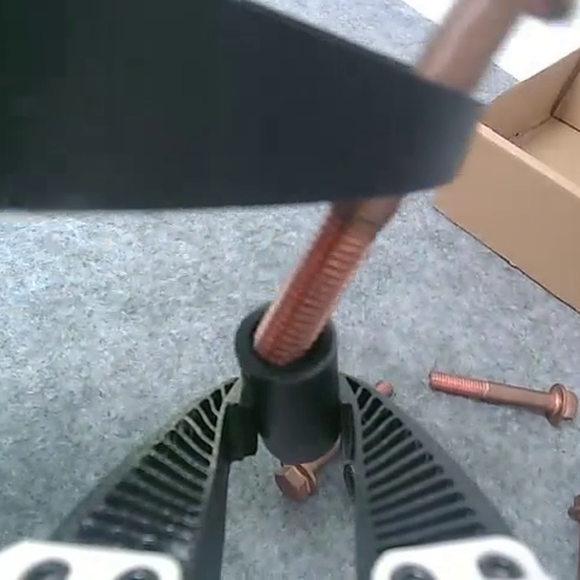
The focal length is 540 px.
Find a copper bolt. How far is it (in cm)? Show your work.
Pixel: (557, 404)
Edges: (448, 393), (576, 406)
Apparent size = sqrt((576 - 448)^2 + (406 - 393)^2) = 129 px
Real size: about 6.5 cm
Distance = focal length * real size / apparent size = 540 * 6.5 / 129 = 27.2 cm
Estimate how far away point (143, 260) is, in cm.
30.5
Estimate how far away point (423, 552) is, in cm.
7.5
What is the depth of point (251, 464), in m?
0.25
